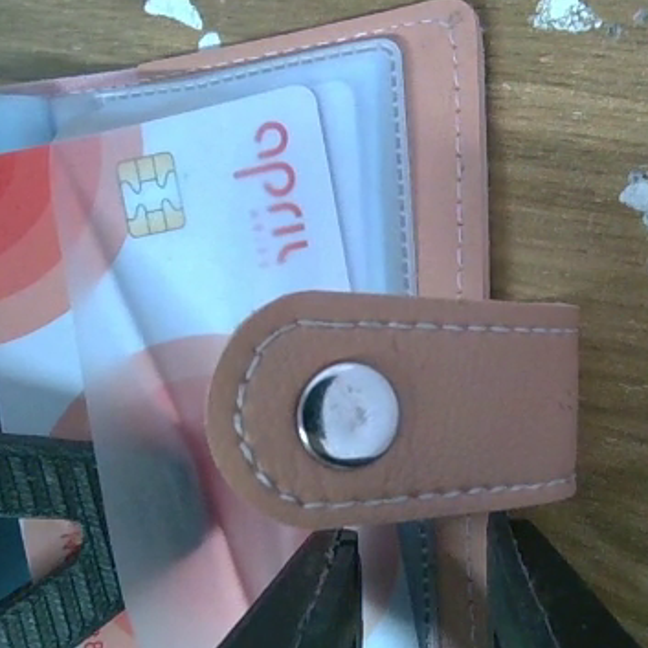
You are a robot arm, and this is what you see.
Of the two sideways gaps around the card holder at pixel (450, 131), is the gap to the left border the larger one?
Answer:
yes
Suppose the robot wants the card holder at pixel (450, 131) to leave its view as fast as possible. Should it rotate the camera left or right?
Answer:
left
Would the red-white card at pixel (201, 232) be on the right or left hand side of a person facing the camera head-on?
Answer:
right
